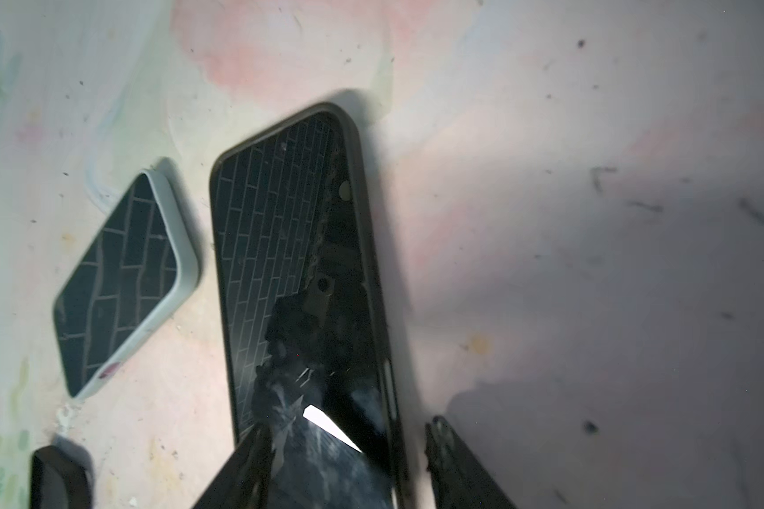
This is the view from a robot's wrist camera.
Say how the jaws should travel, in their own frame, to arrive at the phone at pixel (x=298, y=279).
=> 0.016m left; 0.031m up; 0.037m forward
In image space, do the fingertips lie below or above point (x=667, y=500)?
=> above
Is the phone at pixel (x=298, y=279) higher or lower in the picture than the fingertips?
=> higher
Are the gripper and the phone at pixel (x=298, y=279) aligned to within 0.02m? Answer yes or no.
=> no
